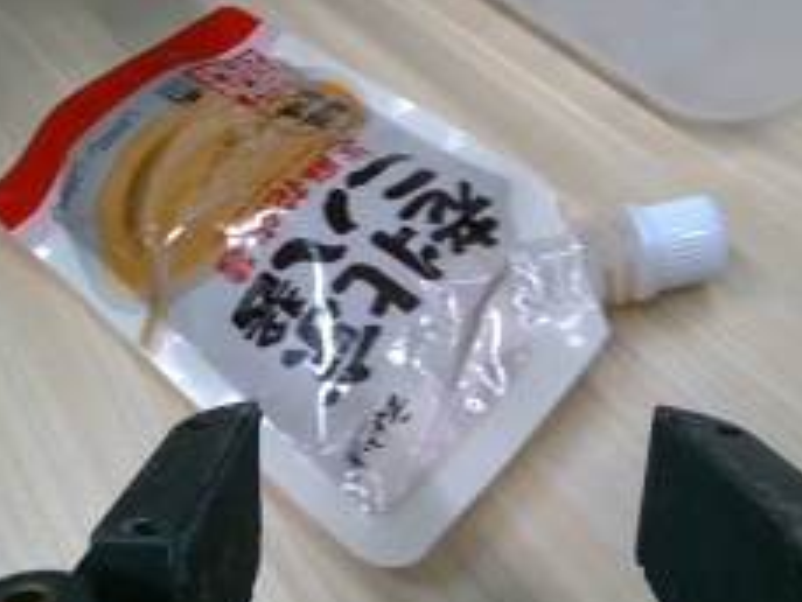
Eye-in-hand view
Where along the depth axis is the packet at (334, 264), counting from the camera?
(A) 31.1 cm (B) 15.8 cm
B

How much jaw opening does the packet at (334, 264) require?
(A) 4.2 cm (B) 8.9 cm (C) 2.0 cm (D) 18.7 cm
B

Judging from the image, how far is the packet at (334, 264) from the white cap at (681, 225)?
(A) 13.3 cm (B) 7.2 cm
B

